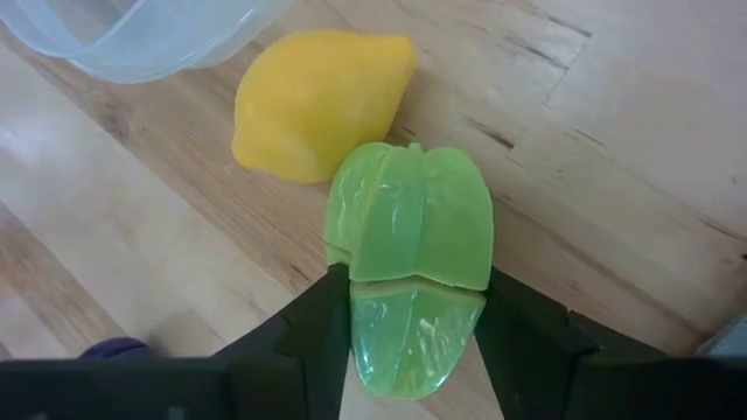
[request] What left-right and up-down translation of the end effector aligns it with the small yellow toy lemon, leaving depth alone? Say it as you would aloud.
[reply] left: one inch; up: two inches
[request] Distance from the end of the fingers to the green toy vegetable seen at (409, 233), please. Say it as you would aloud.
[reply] one inch
